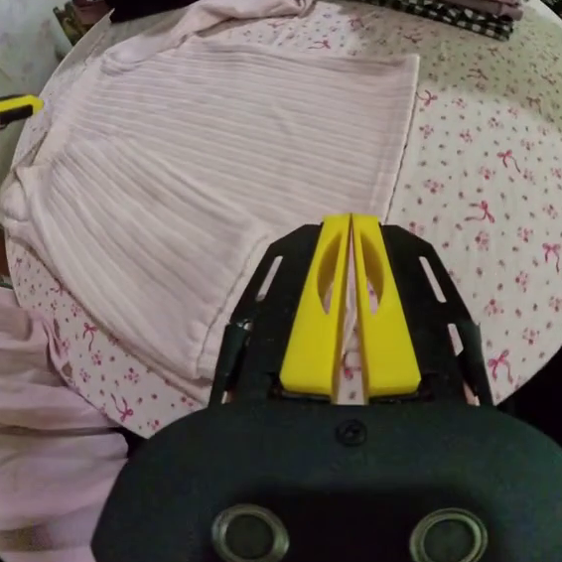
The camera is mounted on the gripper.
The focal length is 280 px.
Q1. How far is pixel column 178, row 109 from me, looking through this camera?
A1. Maybe 34.9 cm.

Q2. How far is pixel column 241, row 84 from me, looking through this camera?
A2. Maybe 33.4 cm.

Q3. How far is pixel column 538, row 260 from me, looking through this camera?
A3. Maybe 21.4 cm.

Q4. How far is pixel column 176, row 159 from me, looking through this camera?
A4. Maybe 32.8 cm.

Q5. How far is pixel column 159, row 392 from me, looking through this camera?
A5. Maybe 29.1 cm.

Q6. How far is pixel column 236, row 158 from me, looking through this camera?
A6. Maybe 30.7 cm.

